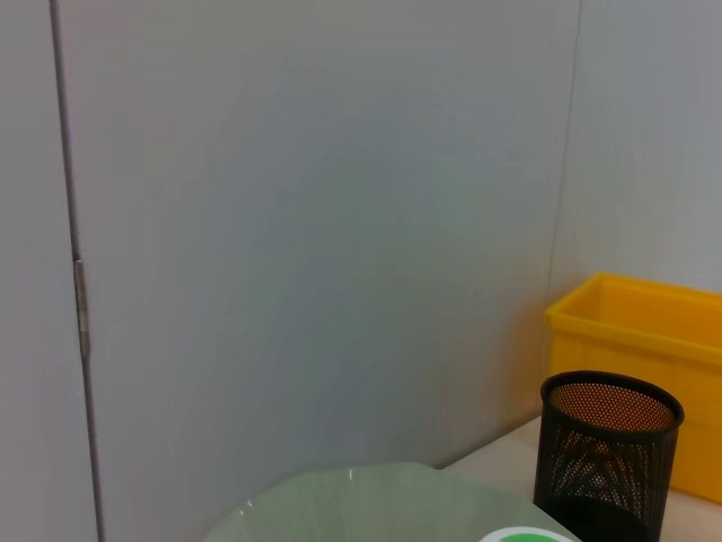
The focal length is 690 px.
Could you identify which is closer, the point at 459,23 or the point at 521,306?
the point at 459,23

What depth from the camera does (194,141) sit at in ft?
1.095

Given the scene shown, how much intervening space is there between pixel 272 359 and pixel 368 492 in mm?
104

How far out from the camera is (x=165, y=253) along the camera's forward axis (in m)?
0.337

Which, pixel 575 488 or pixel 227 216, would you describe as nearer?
pixel 227 216

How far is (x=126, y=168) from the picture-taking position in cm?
31.4

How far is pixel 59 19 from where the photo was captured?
28.0 centimetres

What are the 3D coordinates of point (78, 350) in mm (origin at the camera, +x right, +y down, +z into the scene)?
(-126, 35, 318)

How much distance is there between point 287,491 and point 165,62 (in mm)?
248

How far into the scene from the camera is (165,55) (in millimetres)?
314

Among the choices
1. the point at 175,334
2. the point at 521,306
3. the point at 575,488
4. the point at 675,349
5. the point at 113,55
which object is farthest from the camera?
the point at 521,306

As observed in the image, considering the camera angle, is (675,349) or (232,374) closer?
(232,374)

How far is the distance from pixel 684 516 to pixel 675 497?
0.024 metres

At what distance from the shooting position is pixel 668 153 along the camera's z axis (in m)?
0.684

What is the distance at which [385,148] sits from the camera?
1.382 feet

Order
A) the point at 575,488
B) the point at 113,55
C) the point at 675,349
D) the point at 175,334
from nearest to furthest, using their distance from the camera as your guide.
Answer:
the point at 113,55, the point at 175,334, the point at 575,488, the point at 675,349

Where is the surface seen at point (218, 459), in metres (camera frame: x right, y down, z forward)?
(-0.076, 0.104, 0.389)

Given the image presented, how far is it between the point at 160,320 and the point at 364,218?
0.142 meters

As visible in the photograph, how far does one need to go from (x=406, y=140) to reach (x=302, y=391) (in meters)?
0.169

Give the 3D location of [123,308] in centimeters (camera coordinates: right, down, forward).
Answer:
(-10.9, 1.7, 32.9)

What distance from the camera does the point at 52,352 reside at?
12.22 inches

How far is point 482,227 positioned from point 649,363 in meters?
0.152

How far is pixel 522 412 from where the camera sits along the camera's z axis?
61.3 cm
